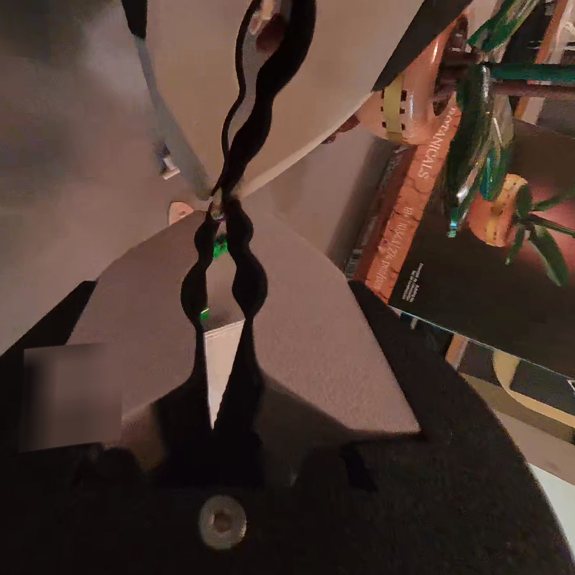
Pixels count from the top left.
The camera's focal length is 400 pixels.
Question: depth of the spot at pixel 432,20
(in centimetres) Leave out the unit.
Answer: 9.1

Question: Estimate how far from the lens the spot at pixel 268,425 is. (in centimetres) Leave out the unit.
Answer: 7.3

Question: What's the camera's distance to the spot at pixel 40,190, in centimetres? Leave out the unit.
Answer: 11.9

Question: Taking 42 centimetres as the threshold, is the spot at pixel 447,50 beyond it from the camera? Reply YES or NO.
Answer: NO

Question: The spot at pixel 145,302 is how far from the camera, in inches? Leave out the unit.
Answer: 3.3

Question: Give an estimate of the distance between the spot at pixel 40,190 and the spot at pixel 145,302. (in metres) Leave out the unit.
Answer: 0.072

